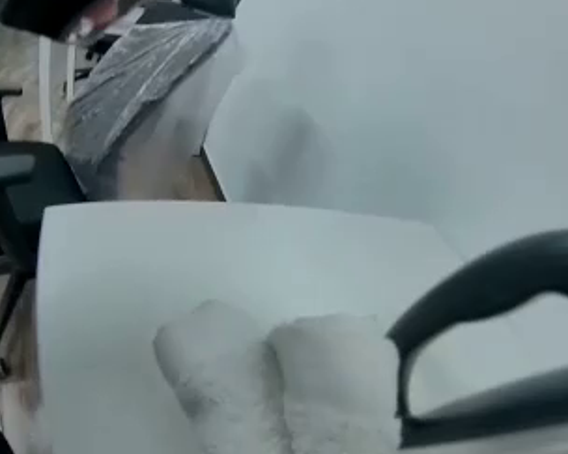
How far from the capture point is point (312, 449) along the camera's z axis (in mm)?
62

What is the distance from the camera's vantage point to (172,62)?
25.09 inches

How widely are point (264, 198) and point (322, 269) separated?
939 mm

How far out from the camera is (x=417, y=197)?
608 millimetres

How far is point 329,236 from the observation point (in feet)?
1.16

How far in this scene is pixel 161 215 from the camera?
26.2cm

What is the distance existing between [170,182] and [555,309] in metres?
0.98

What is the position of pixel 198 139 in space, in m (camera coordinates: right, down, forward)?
(-0.234, -0.249, 0.799)

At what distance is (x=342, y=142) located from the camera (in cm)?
82.2

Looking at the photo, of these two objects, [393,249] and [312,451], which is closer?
[312,451]

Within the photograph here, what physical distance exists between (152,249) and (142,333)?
3.06 inches

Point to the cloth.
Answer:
[290, 397]

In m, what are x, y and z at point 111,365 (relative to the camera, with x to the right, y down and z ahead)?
(-0.113, 0.081, 0.151)

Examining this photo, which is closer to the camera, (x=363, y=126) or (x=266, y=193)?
(x=363, y=126)

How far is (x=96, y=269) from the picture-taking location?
0.20 metres

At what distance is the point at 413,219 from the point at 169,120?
62.4 centimetres

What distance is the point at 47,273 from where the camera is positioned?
0.18 meters

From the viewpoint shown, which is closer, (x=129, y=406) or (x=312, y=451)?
(x=312, y=451)
